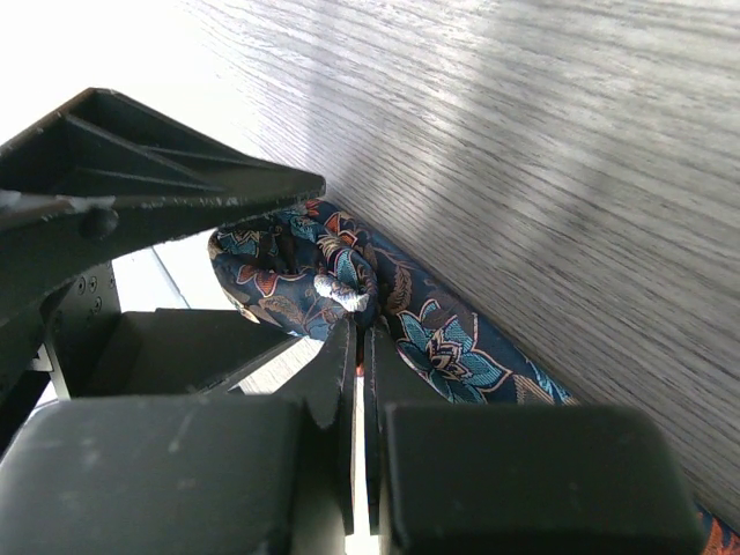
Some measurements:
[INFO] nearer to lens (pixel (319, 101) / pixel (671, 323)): pixel (671, 323)
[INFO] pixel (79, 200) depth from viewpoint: 10 cm
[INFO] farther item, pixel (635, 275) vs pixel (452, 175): pixel (452, 175)
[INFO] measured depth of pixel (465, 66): 11 cm
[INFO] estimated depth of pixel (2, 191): 10 cm
